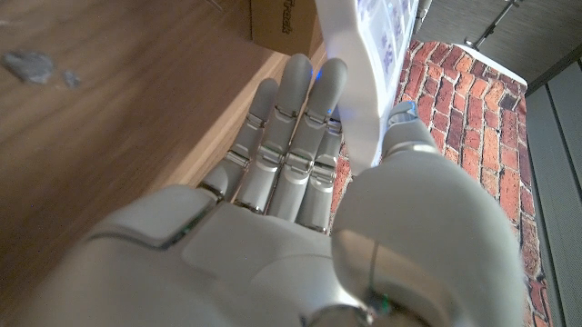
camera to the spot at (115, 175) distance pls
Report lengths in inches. 5.2 inches
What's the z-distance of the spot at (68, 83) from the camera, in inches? 3.6 inches
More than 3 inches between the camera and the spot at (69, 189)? Yes
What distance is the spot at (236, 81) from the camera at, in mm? 222 millimetres
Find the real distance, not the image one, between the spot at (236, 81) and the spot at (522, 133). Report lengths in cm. 115.5 centimetres
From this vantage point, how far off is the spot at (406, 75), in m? 0.863 metres
